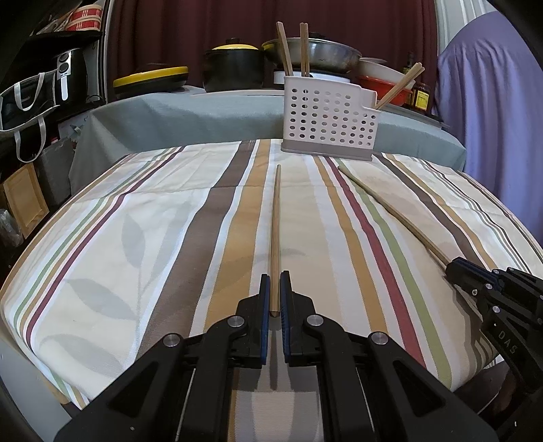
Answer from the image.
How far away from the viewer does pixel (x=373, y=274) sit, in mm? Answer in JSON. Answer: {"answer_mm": 145}
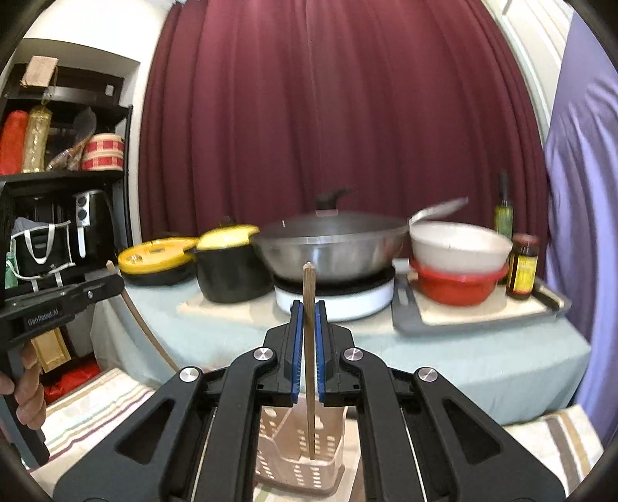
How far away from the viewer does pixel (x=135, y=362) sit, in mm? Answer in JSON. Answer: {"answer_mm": 524}
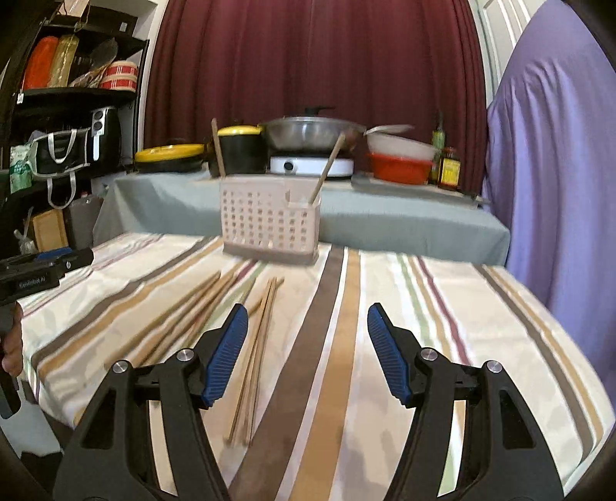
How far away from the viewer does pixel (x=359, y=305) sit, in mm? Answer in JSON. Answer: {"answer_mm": 305}
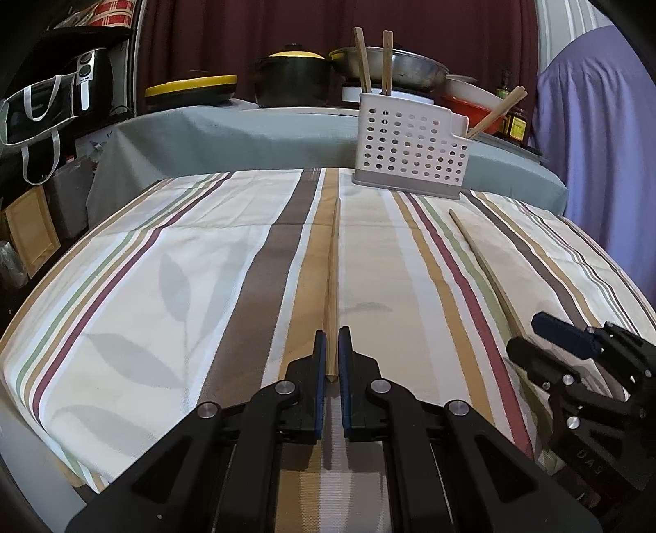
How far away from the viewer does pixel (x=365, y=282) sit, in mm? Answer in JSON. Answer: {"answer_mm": 182}
